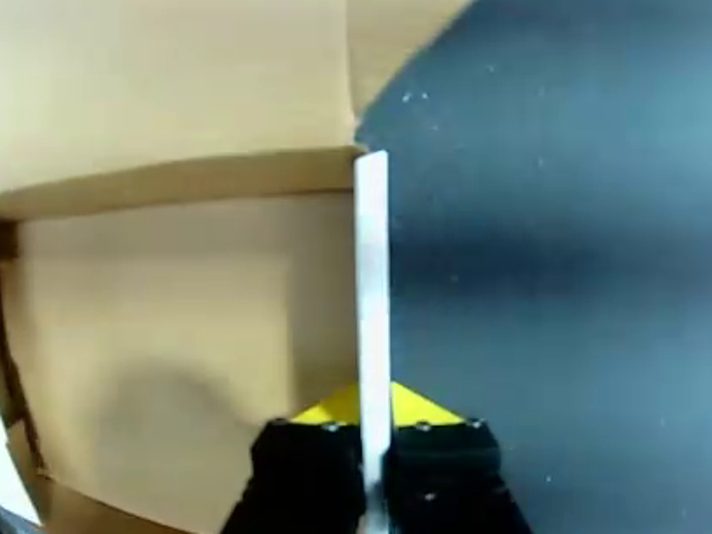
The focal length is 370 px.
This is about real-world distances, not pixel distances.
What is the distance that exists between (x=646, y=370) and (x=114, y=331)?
20.3 cm

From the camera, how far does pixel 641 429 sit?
0.110 m

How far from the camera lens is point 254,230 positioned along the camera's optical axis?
0.353 feet

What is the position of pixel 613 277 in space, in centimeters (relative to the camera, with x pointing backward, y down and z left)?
(-10.6, 0.5, -9.0)

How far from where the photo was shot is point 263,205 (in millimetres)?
107

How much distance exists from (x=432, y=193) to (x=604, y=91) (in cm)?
7.9

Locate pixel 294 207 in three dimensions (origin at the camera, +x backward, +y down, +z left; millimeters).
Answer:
(-107, -17, 18)

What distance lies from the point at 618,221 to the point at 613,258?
0.013 metres

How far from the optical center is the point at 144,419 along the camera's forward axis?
0.114 m

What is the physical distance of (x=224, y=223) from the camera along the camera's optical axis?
108mm

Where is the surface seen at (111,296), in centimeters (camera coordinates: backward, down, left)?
(-11.1, 1.2, 8.9)

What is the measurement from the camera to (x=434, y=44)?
10.2 centimetres

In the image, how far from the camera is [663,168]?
102 mm

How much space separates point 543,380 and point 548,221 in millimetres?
54

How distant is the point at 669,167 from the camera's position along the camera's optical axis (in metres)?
0.102

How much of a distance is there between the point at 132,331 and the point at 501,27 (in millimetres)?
168

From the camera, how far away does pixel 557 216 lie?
0.106 meters

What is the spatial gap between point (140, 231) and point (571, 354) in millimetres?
153
